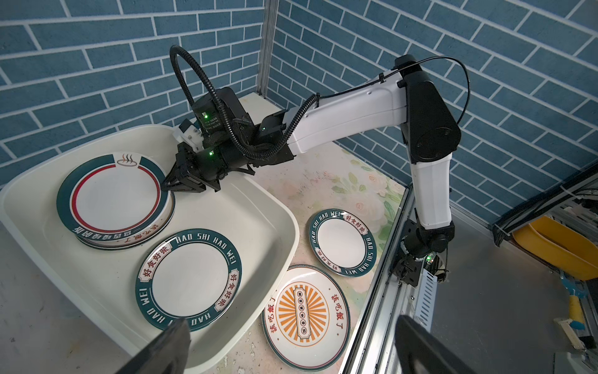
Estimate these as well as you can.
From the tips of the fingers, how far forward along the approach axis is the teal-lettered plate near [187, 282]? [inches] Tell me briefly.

Looks like 9.0 inches.

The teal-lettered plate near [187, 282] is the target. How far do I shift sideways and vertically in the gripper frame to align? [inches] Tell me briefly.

Go 7.5 inches to the left and 8.3 inches down.

